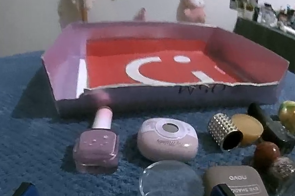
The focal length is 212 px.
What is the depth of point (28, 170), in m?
0.160
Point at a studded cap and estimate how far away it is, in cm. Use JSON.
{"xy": [224, 131], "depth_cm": 17.2}
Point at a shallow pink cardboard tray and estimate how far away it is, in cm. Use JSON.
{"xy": [70, 71], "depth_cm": 32.9}
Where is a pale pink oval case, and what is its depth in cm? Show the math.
Pixel: (167, 139)
Opposite edges: (137, 139), (198, 140)
Span in pixels = sqrt((198 - 137)^2 + (140 - 139)^2) = 61 px
True span ≈ 5.0 cm
Distance from the camera = focal length * true span / span in pixels = 212 * 5.0 / 61 = 17.4 cm
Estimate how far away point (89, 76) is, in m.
0.315
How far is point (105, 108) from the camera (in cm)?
21.0
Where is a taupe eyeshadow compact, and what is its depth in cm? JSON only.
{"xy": [238, 187], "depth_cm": 12.4}
